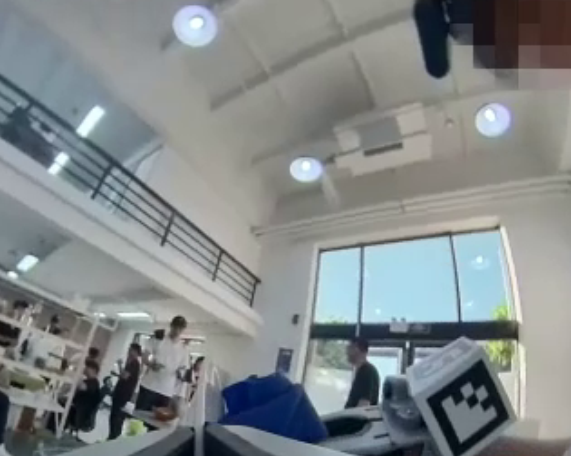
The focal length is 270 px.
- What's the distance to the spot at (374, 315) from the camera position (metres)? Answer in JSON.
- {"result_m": 4.915}
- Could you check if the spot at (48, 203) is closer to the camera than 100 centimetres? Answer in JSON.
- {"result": false}
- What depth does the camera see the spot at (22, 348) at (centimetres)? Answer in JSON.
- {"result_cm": 190.0}
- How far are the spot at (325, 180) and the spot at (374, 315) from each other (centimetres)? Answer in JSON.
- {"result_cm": 264.0}
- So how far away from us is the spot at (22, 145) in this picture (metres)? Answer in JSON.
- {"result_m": 2.487}
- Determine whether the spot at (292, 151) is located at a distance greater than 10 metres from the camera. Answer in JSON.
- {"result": false}
